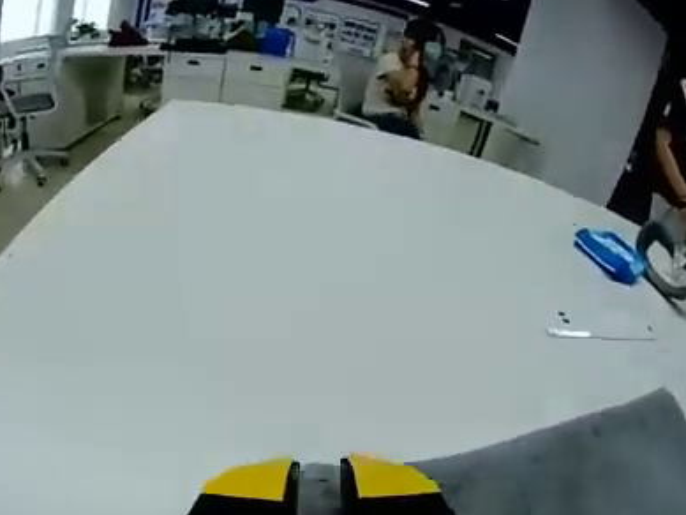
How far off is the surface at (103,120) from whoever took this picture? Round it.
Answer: 2.64 meters
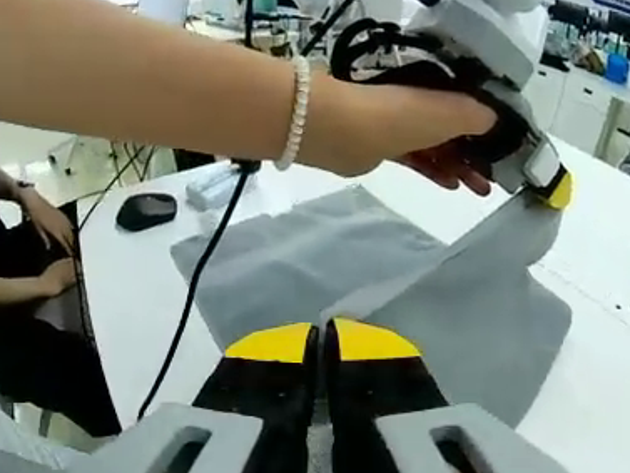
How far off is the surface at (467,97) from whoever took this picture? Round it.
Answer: 0.17 meters
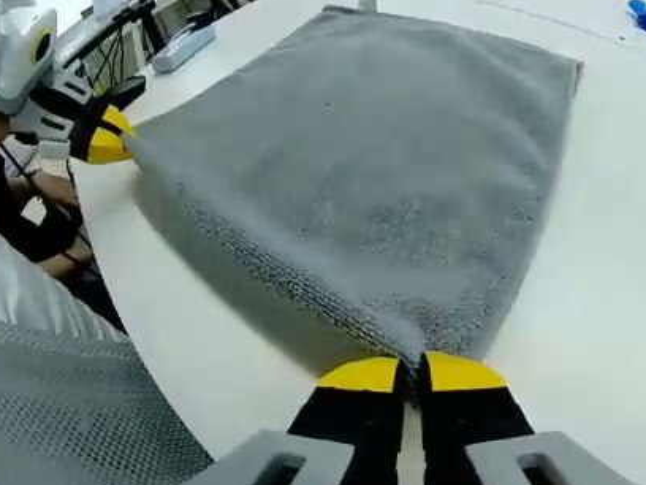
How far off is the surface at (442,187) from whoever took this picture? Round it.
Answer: 0.18 meters
